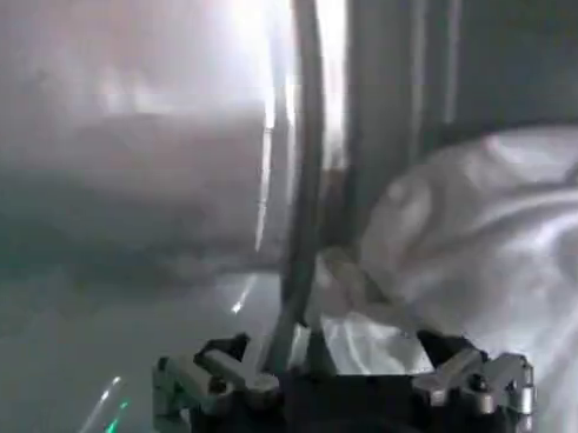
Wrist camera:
Find the real distance, not the image one, between the spot at x=544, y=358 and the spot at x=542, y=293.
1. 32 mm 2. 63 mm 3. 121 mm 4. 17 mm
Answer:
1
What's the camera depth reading for the spot at x=555, y=347?
1. 305 mm 2. 187 mm
Answer:
2
how far away is the spot at x=560, y=404 from the camera in this shot
1. 117 mm 2. 186 mm 3. 74 mm
Answer:
2
For this image, determine the depth of the spot at x=572, y=287.
1. 350 mm 2. 188 mm 3. 651 mm 4. 101 mm
Answer:
2
What depth would a depth sensor at the camera report for the spot at x=560, y=335?
1. 262 mm 2. 95 mm 3. 133 mm 4. 187 mm
Answer:
4
Could you estimate how far the spot at x=542, y=293 is from the camera?
1. 116 mm 2. 191 mm
Answer:
2
If you stretched a string from the spot at x=551, y=372 straight to the spot at x=572, y=287, how long would it be?
1. 67 mm 2. 44 mm
Answer:
2
